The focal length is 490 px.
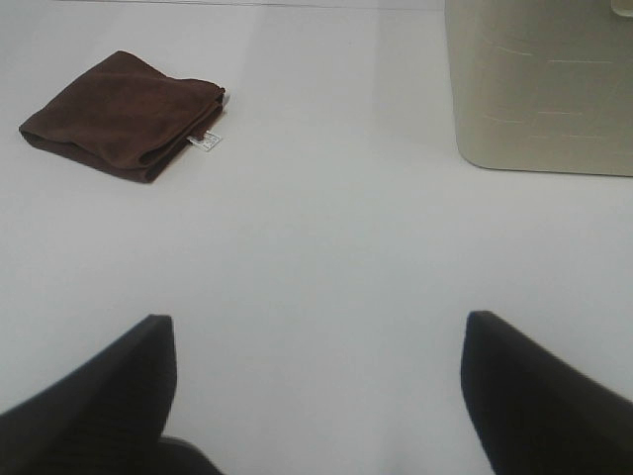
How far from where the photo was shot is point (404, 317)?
0.389 metres

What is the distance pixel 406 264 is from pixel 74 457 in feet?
1.202

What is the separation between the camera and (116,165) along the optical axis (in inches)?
19.31

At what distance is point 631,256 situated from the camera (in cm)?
41.9

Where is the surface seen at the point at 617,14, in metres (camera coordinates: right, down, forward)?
(0.204, -0.139, 0.338)

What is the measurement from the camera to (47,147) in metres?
0.522

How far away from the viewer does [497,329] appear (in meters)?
0.106

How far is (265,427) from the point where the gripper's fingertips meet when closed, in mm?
248

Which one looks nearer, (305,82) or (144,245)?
(144,245)

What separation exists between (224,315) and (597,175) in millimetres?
374

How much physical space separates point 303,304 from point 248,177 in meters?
0.156

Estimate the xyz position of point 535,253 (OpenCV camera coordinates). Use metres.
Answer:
(0.186, 0.029, 0.424)

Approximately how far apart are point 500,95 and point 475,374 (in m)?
0.354

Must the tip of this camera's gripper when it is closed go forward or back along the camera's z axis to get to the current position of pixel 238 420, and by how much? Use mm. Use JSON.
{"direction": "forward", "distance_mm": 223}

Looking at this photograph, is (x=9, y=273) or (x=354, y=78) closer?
(x=9, y=273)

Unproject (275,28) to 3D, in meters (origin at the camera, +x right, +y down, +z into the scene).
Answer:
(-0.056, -0.260, 0.673)

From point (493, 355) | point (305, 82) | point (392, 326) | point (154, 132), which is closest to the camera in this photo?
point (493, 355)

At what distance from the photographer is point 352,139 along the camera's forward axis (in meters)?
0.526

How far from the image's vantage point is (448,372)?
0.359 metres

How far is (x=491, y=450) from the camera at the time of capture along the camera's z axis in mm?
106

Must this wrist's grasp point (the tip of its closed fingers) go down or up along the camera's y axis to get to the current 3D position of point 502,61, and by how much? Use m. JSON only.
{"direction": "up", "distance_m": 0.156}

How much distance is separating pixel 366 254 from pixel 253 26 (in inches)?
16.03

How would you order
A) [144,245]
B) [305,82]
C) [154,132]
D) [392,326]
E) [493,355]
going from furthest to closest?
[305,82] → [154,132] → [144,245] → [392,326] → [493,355]

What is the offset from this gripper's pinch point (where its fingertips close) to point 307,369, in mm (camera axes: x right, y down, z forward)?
(-7, 78, 244)

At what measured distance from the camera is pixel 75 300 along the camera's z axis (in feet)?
1.340

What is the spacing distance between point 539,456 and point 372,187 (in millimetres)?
401

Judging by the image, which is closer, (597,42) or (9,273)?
(597,42)
